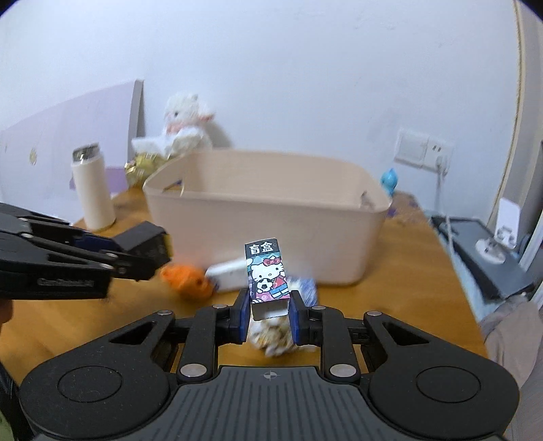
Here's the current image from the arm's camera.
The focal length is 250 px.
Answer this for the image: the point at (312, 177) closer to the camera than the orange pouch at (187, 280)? no
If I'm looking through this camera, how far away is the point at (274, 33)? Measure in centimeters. 50.2cm
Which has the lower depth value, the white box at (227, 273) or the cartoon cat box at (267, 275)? the cartoon cat box
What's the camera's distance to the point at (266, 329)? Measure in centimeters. 23.0cm
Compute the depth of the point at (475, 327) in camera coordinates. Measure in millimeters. 245mm
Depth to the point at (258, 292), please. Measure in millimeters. 136mm
